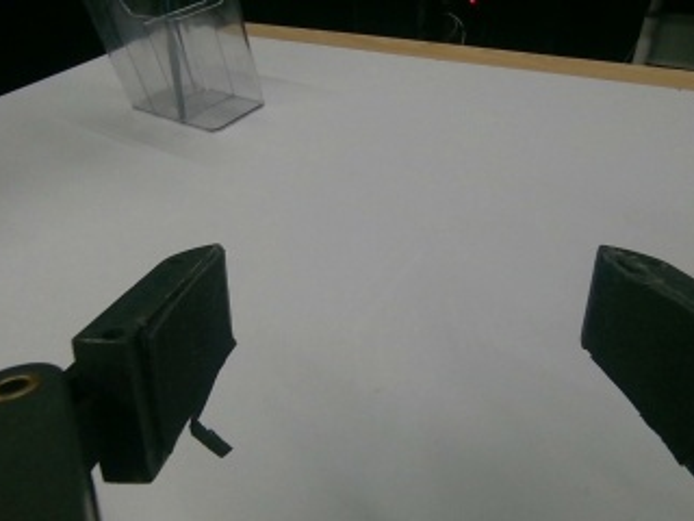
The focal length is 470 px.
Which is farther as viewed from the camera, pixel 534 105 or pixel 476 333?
pixel 534 105

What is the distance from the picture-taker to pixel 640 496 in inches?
5.83

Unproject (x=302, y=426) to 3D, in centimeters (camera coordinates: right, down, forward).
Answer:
(-1.7, 6.4, 18.2)

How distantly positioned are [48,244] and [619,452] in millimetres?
315

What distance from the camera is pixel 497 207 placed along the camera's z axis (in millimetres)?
266

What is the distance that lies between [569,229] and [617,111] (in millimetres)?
149

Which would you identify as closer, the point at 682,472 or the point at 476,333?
the point at 682,472

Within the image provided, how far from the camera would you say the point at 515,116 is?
1.131 feet

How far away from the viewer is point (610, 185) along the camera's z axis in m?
0.270

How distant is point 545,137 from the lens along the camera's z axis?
1.043 ft

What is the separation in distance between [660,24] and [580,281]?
1513 millimetres

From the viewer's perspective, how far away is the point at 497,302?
215 millimetres

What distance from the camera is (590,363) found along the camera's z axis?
0.610ft

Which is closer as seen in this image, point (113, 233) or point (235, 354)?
point (235, 354)

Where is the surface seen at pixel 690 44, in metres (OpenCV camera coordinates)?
(0.991, -0.623, 1.301)

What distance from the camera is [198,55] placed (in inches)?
13.92

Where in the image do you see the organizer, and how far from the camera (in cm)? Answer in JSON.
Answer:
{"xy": [187, 59], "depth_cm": 35.0}
